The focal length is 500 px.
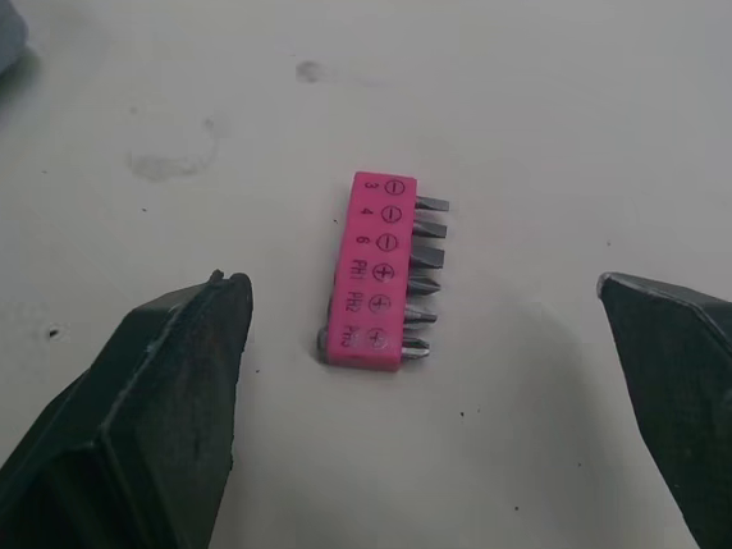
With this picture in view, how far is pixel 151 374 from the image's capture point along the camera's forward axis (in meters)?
0.060

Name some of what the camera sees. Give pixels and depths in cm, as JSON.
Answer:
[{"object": "loose pink bit holder", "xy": [379, 270], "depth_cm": 12.0}]

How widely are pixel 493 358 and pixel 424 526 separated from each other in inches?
1.60

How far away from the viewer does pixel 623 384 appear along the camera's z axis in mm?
113

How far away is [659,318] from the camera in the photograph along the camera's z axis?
75 mm

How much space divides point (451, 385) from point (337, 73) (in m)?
0.114

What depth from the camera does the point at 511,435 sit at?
0.359ft

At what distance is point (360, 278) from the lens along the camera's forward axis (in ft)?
0.390

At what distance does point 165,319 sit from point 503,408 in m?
0.078

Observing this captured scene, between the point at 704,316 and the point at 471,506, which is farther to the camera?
the point at 471,506

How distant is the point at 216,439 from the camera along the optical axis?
7.6 centimetres

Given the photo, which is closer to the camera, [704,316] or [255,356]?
[704,316]

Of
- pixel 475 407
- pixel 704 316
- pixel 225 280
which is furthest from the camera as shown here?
pixel 475 407

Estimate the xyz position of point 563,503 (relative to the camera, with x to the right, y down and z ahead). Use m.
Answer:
(0.041, 0.047, 0.101)

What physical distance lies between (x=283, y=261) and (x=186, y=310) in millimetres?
61

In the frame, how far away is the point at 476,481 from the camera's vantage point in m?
0.105

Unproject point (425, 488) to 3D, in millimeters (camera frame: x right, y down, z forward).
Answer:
(13, 45, 105)

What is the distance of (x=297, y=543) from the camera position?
0.099 meters
